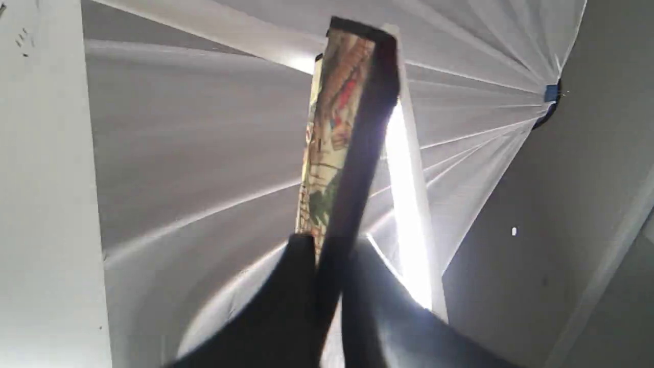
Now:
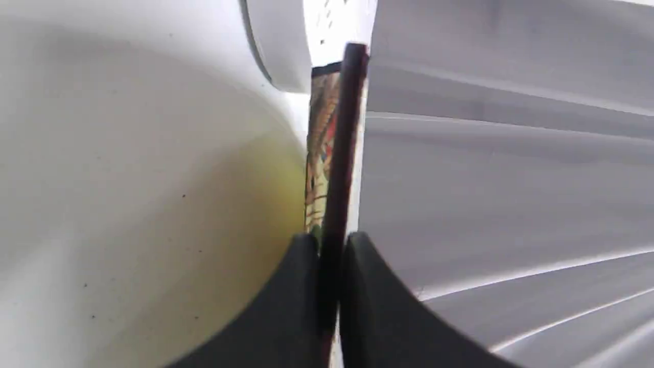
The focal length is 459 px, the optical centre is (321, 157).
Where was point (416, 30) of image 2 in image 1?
out of view
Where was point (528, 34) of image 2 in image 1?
out of view
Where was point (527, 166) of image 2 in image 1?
[290, 97]
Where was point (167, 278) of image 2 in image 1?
out of view
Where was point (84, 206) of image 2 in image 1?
out of view
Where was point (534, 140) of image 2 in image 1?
[295, 75]
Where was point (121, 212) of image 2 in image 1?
out of view
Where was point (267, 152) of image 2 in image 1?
out of view
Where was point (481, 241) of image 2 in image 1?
[257, 161]
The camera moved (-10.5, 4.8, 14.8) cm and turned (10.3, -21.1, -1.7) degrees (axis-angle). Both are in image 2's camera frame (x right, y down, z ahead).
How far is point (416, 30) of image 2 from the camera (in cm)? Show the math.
Match in image 1: out of view, so can't triangulate
Estimated depth: about 111.9 cm
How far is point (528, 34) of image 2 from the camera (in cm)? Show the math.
Match in image 1: out of view, so can't triangulate
Estimated depth: about 106.2 cm
